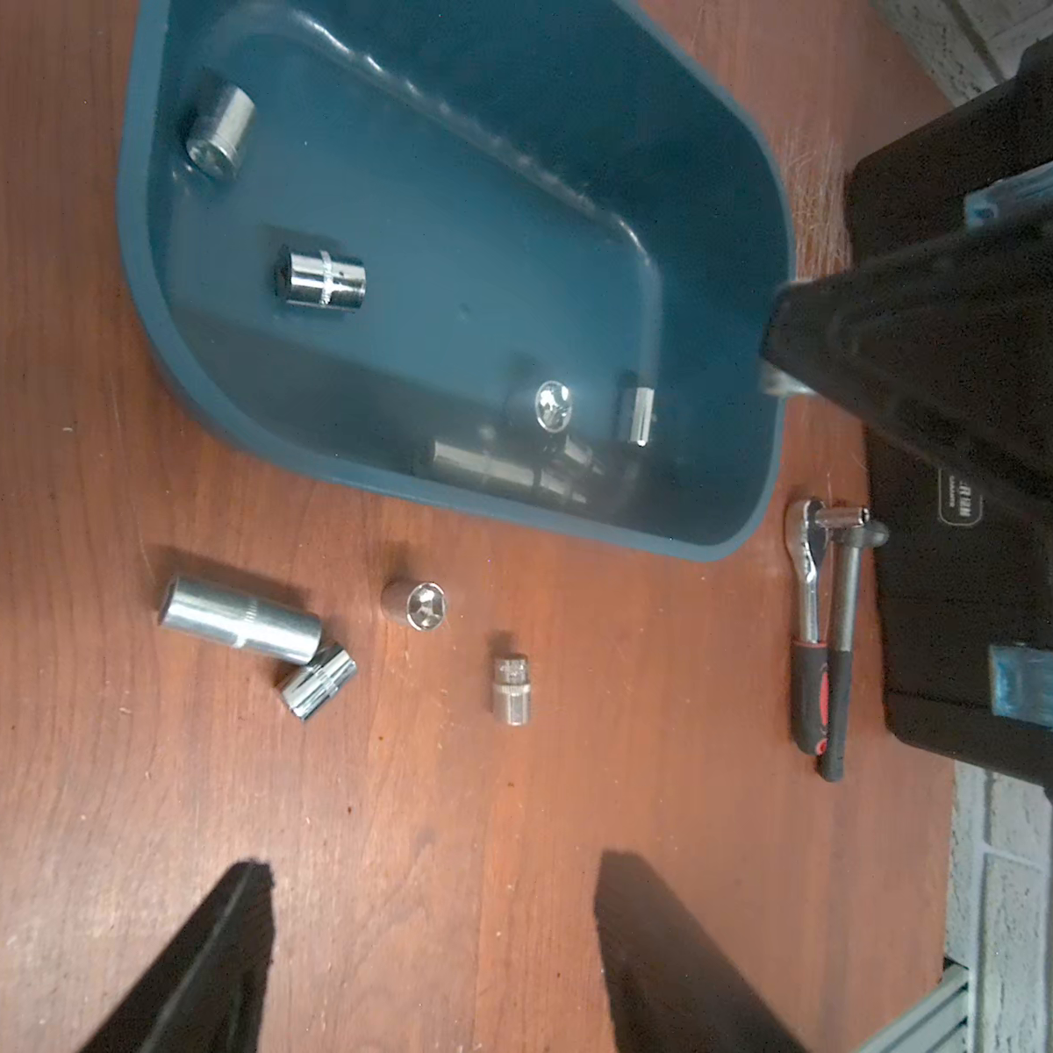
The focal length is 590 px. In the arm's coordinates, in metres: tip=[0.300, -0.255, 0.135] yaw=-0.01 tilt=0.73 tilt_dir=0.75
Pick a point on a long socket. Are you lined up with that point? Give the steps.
Long socket: pixel (240, 619)
Spot straight below the gripper: (244, 696)
Gap right in the picture ≈ -0.005 m
Gap up in the picture ≈ 0.026 m
Picture right, in the arm's axes = (cos(yaw), sin(yaw)) = (cos(-0.01), sin(-0.01)) = (1.000, -0.010)
Picture up, in the arm's axes = (-sin(yaw), cos(yaw)) = (0.010, 1.000)
Move = gap right × picture right + gap up × picture up = -0.005 × (1.000, -0.010) + 0.026 × (0.010, 1.000) = (-0.005, 0.026) m
New position = tip + move = (0.300, -0.255) + (-0.005, 0.026) = (0.295, -0.229) m
Length of the move = √((-0.005)² + 0.026²) = 0.026 m
Lined up (within 0.02 m)? 0.026 ≥ 0.02, so no
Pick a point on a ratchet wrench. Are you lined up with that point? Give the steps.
Ratchet wrench: pixel (812, 619)
Spot straight below the gripper: (244, 696)
Gap right in the picture ≈ 0.348 m
Gap up in the picture ≈ 0.001 m
Picture right, in the arm's axes = (cos(yaw), sin(yaw)) = (cos(-0.01), sin(-0.01)) = (1.000, -0.010)
Picture up, in the arm's axes = (-sin(yaw), cos(yaw)) = (0.010, 1.000)
Move = gap right × picture right + gap up × picture up = 0.348 × (1.000, -0.010) + 0.001 × (0.010, 1.000) = (0.348, -0.002) m
New position = tip + move = (0.300, -0.255) + (0.348, -0.002) = (0.648, -0.257) m
Length of the move = √(0.348² + (-0.002)²) = 0.348 m
Lined up (within 0.02 m)? 0.348 ≥ 0.02, so no
